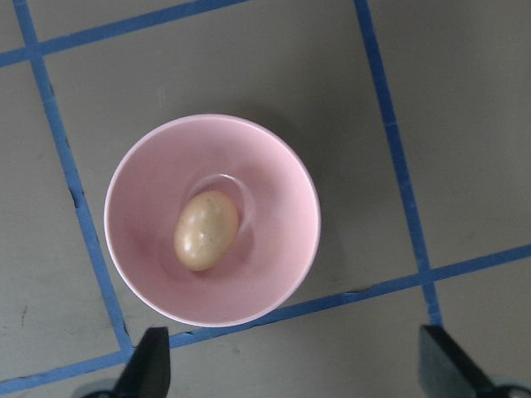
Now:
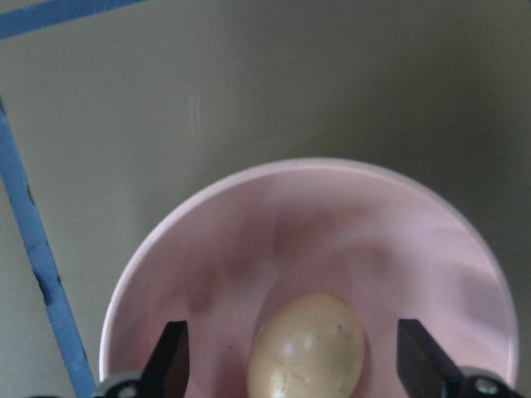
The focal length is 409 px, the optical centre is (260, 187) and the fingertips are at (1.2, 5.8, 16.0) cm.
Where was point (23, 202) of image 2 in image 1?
[63, 146]
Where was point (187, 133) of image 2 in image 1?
[158, 107]
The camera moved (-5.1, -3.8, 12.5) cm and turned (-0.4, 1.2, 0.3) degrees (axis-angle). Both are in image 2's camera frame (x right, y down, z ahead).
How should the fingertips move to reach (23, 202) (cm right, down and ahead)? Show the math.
Match in image 1: (63, 146)
Lens distortion: small
With the camera's turn undone = (63, 146) rotated by (0.4, -1.2, -0.3) degrees = (52, 144)
Disparity in y = 144 − 202 = -58 px
Pixels from centre = 144 − 187 = -43 px
Depth = (focal length × move down − pixels from centre × move ahead) ÷ disparity = (409 × (-3.8) − (-43) × 12.5) ÷ (-58) = (-1554.2 − (-537.5)) ÷ (-58) = -1016.7 ÷ (-58) = 17.5 cm
Right of the camera = (x − centre x) × depth ÷ focal length = (23 − 260) × 17.5 ÷ 409 = -10.1 cm
Down from the camera = (y − centre y) × depth ÷ focal length = (202 − 187) × 17.5 ÷ 409 = 0.6 cm
Offset = (right, down, depth) − fingertips = (-10.1, 0.6, 17.5) − (1.2, 5.8, 16.0) = (-11.3, -5.2, 1.5) cm
Between the fingers? no
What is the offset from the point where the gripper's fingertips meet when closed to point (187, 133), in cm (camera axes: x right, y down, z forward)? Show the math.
Match in image 1: (158, 107)
Lens distortion: small
With the camera's turn undone = (158, 107) rotated by (0.4, -1.2, -0.3) degrees = (148, 104)
Disparity in x = 148 − 187 = -39 px
Pixels from centre = 148 − 260 = -112 px
Depth = (focal length × move right − pixels from centre × move ahead) ÷ disparity = (409 × (-5.1) − (-112) × 12.5) ÷ (-39) = (-2085.9 − (-1400)) ÷ (-39) = -685.9 ÷ (-39) = 17.6 cm
Right of the camera = (x − centre x) × depth ÷ focal length = (187 − 260) × 17.6 ÷ 409 = -3.1 cm
Down from the camera = (y − centre y) × depth ÷ focal length = (133 − 187) × 17.6 ÷ 409 = -2.3 cm
Offset = (right, down, depth) − fingertips = (-3.1, -2.3, 17.6) − (1.2, 5.8, 16.0) = (-4.3, -8.1, 1.6) cm
Between the fingers? no
